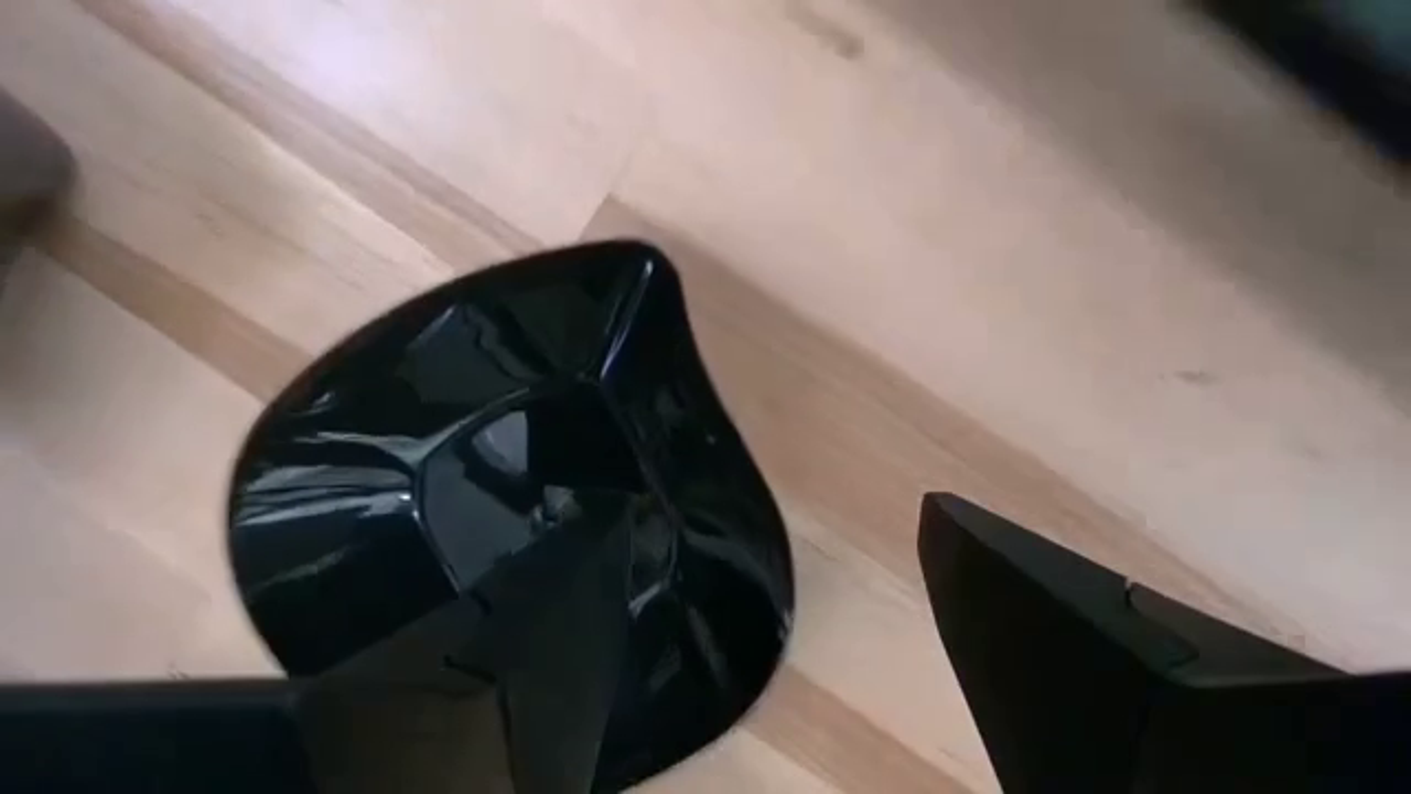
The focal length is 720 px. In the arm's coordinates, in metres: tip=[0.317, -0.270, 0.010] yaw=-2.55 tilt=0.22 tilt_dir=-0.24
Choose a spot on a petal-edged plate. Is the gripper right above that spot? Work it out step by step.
Petal-edged plate: at (508, 508)
Spot straight below the gripper: (793, 490)
Offset right in the picture ≈ -0.043 m
Offset up in the picture ≈ 0.001 m
Picture right, in the arm's axes = (cos(yaw), sin(yaw)) = (cos(-2.55), sin(-2.55)) = (-0.830, -0.558)
Picture up, in the arm's axes = (-sin(yaw), cos(yaw)) = (0.558, -0.830)
Move = offset right × picture right + offset up × picture up = -0.043 × (-0.830, -0.558) + 0.001 × (0.558, -0.830) = (0.036, 0.023) m
Goal = tip + move = (0.317, -0.270) + (0.036, 0.023) = (0.353, -0.247) m
Length of the move = √(0.036² + 0.023²) = 0.043 m
Lined up (within 0.02 m)? 0.043 ≥ 0.02, so no
